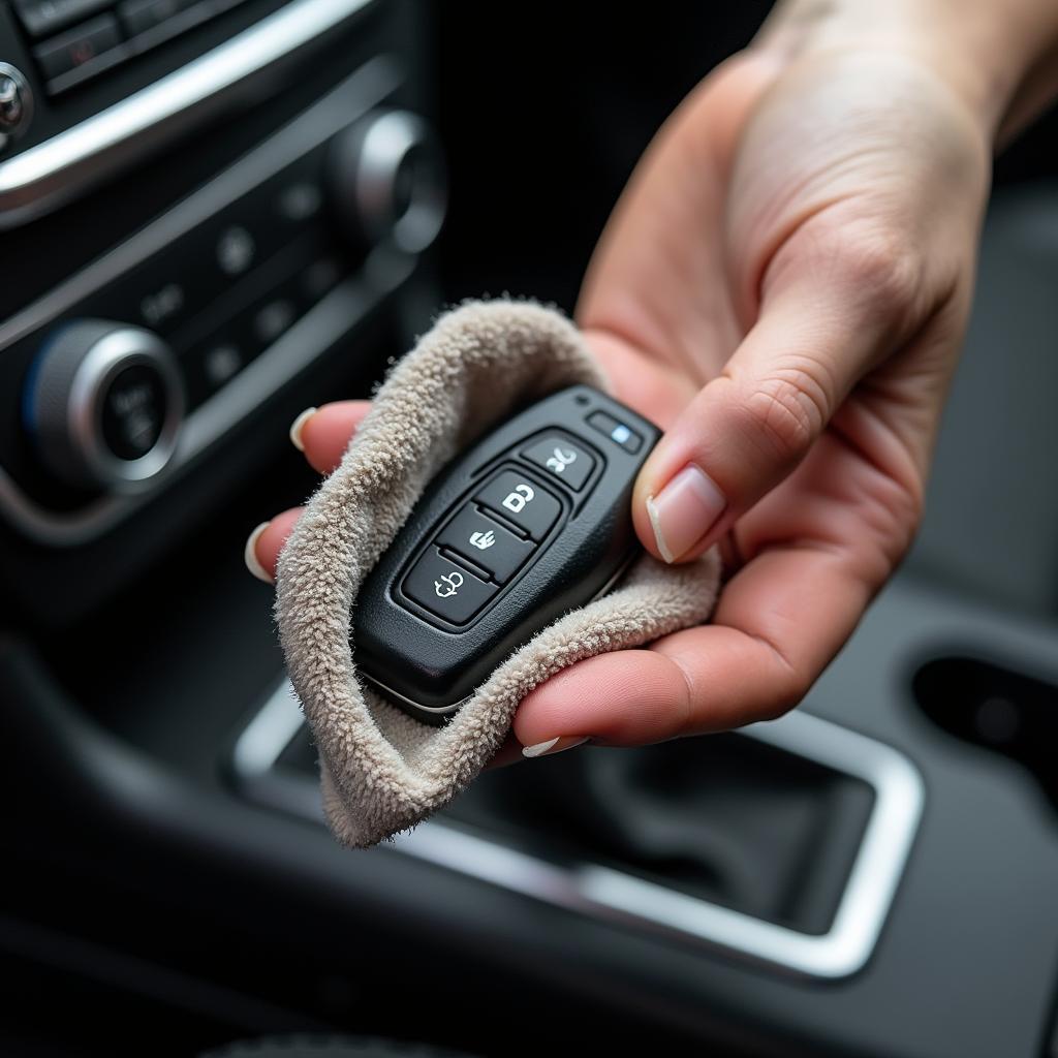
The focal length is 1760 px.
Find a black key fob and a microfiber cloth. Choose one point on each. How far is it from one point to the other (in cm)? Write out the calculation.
Black key fob: at (502, 548), depth ~ 37.0 cm
Microfiber cloth: at (369, 521), depth ~ 35.8 cm
Difference in the image plane ~ 2.8 cm
Depth difference = 37.0 - 35.8 = 1.2 cm
Distance = sqrt(difference in the image plane**2 + depth difference**2) = sqrt(2.8**2 + 1.2**2) = 3.0 cm
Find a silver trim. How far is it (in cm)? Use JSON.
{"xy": [647, 894], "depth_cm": 43.7}
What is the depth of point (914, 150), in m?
0.449
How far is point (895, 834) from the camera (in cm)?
45.5
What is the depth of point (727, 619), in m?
0.403
